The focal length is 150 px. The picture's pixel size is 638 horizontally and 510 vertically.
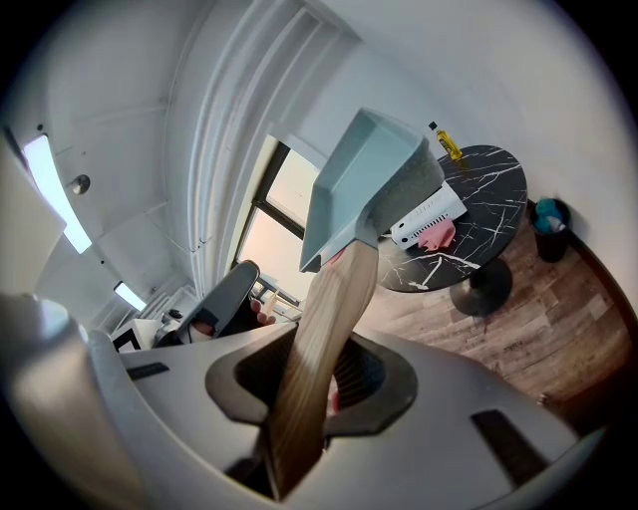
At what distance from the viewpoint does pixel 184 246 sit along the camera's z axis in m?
2.449

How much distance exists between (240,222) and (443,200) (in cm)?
224.8

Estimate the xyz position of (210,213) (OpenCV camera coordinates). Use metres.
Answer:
(-1.242, -0.440, 1.518)

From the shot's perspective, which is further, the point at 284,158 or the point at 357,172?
the point at 284,158

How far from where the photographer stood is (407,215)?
511 millimetres

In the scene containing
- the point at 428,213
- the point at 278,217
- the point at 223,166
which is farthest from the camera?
the point at 278,217

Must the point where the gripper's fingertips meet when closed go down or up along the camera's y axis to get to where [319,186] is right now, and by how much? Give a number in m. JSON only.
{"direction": "up", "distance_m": 0.165}

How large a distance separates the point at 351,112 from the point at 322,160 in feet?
1.468

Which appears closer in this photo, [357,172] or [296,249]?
[357,172]

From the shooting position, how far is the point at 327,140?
1059 millimetres

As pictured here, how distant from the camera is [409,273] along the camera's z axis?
0.453 metres

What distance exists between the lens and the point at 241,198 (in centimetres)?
161.4

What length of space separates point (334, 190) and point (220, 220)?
7.325ft

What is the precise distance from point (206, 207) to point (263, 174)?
2.460ft

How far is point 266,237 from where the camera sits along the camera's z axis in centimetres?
234.3

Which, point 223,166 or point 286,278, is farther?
point 286,278

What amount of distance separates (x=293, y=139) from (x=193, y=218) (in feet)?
4.064

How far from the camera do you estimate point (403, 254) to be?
0.533 metres

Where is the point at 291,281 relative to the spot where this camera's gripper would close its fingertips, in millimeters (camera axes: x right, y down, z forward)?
(-509, 540, 2822)

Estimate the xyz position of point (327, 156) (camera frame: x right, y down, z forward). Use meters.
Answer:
(0.082, -0.791, 1.141)

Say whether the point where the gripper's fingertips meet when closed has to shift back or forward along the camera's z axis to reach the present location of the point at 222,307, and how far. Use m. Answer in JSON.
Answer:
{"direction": "forward", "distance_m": 0.025}

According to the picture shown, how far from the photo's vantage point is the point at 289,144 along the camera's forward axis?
44.30 inches

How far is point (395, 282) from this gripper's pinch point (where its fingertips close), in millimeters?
473

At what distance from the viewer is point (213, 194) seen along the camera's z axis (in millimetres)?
1352

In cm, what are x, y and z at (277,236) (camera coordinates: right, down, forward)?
(-61.4, -22.9, 226.4)

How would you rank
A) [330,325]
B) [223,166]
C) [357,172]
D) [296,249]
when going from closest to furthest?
[330,325] < [357,172] < [223,166] < [296,249]

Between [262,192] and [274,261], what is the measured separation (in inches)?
50.62
